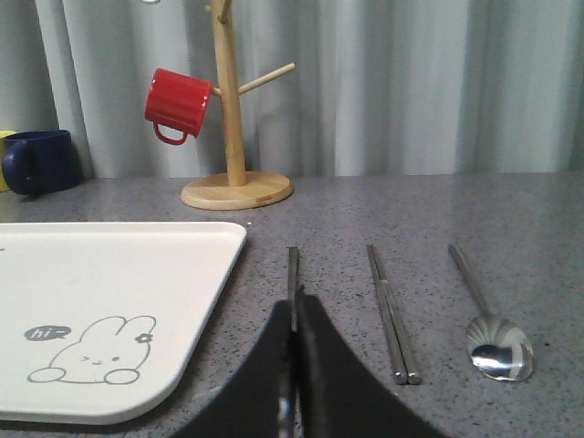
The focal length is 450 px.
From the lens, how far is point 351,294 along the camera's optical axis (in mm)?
348

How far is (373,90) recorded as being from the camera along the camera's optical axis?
2.071ft

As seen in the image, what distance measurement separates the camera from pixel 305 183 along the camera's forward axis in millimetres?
640

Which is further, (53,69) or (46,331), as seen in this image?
(53,69)

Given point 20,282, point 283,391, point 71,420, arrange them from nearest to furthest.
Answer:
point 283,391, point 71,420, point 20,282

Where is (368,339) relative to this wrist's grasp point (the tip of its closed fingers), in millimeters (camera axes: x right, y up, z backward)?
(49, -54, -177)

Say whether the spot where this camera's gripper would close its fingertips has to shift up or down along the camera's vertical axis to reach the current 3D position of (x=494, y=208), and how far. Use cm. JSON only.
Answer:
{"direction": "up", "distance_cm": 3.2}

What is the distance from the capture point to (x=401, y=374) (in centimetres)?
25.8

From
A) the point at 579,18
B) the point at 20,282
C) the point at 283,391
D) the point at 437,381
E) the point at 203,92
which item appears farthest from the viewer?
the point at 579,18

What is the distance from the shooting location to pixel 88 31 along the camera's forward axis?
0.649 m

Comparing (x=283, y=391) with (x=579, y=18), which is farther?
(x=579, y=18)

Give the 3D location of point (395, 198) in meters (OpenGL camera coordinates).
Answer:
(0.133, 0.012, -0.563)

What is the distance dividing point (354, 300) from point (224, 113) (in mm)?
326

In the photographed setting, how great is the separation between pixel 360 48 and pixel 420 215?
9.85 inches

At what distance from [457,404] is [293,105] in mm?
490

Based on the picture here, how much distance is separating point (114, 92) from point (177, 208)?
0.251 m

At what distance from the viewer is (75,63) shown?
2.196 ft

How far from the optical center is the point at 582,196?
1.779 ft

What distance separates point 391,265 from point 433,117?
1.075 ft

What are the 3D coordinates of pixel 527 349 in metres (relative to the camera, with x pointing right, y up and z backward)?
(0.146, -0.086, -0.277)

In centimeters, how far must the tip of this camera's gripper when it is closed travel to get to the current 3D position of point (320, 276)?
26.5

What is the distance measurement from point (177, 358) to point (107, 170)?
1.742 ft

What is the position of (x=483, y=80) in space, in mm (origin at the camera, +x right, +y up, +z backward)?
(268, 176, -624)

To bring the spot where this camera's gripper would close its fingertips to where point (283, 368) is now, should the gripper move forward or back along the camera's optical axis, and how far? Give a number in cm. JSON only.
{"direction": "back", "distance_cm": 3.5}

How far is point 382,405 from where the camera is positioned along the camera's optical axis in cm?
6.8

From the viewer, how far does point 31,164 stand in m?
0.618

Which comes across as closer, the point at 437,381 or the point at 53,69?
the point at 437,381
